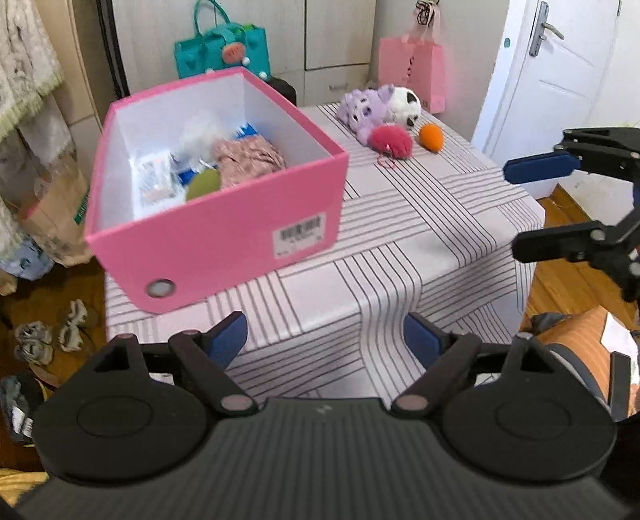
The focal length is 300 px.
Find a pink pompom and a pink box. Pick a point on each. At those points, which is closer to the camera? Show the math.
Pink pompom: pixel (390, 139), depth ≈ 40.5 cm
Pink box: pixel (210, 244), depth ≈ 21.2 cm
Compare the depths: 21.2 < 40.5
Answer: pink box
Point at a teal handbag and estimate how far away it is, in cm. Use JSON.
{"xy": [196, 55], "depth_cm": 69.0}
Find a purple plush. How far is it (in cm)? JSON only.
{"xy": [363, 109], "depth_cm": 43.2}
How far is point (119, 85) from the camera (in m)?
0.874
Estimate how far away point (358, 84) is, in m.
1.281
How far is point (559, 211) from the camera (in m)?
1.377
